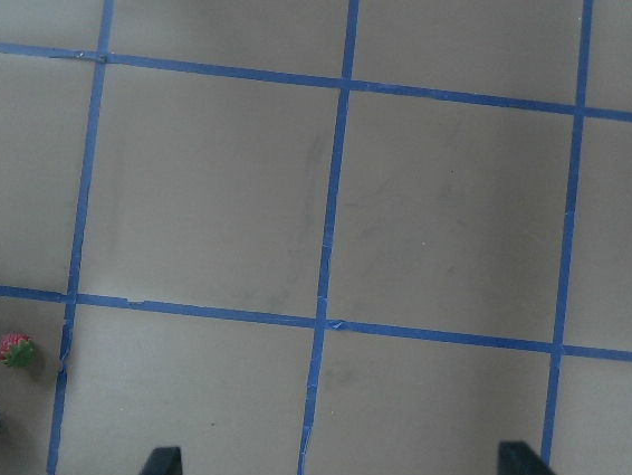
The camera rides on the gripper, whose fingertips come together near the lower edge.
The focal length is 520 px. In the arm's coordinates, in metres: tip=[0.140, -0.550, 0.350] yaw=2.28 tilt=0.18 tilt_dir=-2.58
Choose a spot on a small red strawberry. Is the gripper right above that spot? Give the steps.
Small red strawberry: pixel (17, 349)
Spot straight below the gripper: (305, 355)
Gap right in the picture ~ -0.266 m
Gap up in the picture ~ 0.012 m
Picture right, in the arm's axes = (cos(yaw), sin(yaw)) = (cos(2.28), sin(2.28)) = (-0.651, 0.759)
Picture up, in the arm's axes = (-sin(yaw), cos(yaw)) = (-0.759, -0.651)
Move = gap right * picture right + gap up * picture up = -0.266 * (-0.651, 0.759) + 0.012 * (-0.759, -0.651) = (0.164, -0.210) m
Goal = tip + move = (0.140, -0.550) + (0.164, -0.210) = (0.304, -0.760) m
Distance to move = sqrt(0.164**2 + (-0.210)**2) = 0.266 m
Lined up (within 0.02 m)? 0.266 >= 0.02, so no
